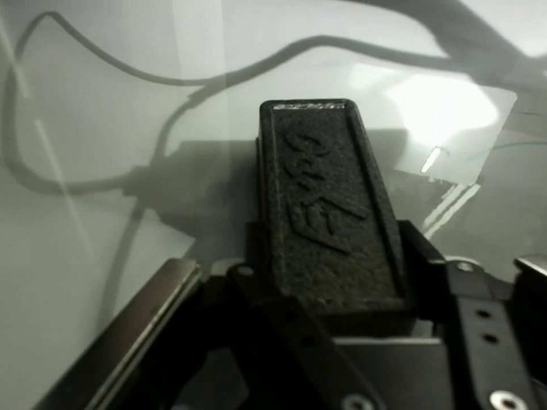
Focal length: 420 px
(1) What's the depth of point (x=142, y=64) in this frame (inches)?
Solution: About 13.1 in
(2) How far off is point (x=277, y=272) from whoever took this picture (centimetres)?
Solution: About 13.8 cm
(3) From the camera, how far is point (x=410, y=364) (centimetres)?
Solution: About 9.0 cm
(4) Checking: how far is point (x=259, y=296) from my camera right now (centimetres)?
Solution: About 10.5 cm
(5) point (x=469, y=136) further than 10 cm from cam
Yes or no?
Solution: Yes
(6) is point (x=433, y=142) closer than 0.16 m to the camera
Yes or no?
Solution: No
